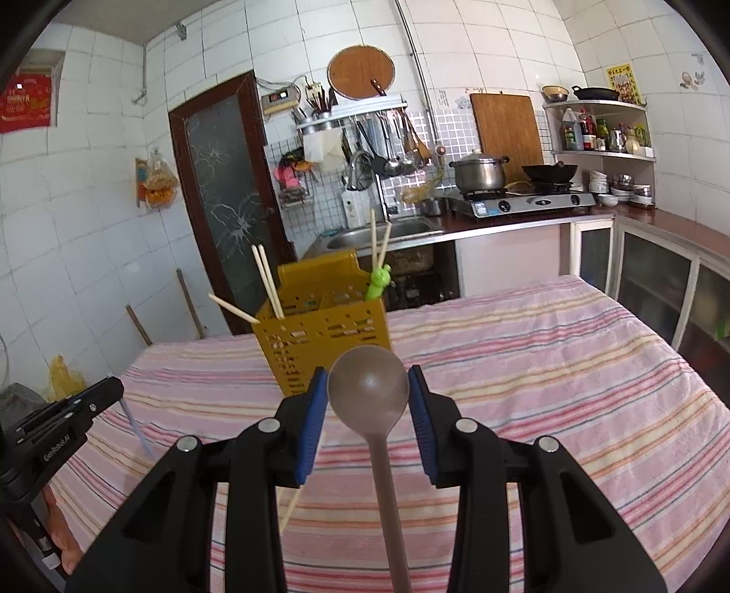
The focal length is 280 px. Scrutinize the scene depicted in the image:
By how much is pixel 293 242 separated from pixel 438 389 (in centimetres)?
146.0

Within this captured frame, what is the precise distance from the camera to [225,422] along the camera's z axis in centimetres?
33.0

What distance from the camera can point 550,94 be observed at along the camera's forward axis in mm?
1107

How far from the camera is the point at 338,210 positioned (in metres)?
1.526

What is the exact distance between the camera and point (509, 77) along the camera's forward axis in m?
1.166

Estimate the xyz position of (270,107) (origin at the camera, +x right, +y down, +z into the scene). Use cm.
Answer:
(-54.1, -108.1, 125.0)

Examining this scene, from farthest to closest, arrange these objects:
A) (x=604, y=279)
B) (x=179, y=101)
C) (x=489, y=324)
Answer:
(x=179, y=101), (x=604, y=279), (x=489, y=324)

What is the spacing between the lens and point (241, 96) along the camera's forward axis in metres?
1.229

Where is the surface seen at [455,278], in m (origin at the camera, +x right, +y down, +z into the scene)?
(0.370, -0.086, 1.130)

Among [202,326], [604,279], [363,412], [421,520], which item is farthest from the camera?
[202,326]

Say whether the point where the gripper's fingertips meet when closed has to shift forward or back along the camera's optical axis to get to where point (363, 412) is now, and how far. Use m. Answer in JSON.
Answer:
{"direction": "back", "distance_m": 0.018}

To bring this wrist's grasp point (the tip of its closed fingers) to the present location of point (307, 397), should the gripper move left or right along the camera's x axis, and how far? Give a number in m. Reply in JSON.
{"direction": "left", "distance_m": 0.022}

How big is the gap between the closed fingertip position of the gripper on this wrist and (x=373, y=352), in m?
0.012

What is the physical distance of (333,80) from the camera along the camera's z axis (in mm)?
1207

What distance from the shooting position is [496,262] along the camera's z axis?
1094 mm

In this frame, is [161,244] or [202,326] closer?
[161,244]

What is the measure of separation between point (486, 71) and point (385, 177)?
100.2 centimetres

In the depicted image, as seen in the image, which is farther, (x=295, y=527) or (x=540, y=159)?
(x=540, y=159)

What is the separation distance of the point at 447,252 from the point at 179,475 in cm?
113.8

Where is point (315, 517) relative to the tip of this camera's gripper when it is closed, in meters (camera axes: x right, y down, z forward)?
(-0.048, 0.162, 0.067)

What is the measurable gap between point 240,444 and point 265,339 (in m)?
0.258

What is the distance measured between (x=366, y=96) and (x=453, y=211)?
2.647 feet

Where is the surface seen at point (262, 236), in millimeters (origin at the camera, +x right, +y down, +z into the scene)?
(-637, -383, 1611)

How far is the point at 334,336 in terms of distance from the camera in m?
0.310

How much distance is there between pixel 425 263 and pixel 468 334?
0.793 meters

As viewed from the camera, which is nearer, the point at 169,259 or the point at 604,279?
the point at 604,279

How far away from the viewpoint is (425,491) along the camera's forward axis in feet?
0.667
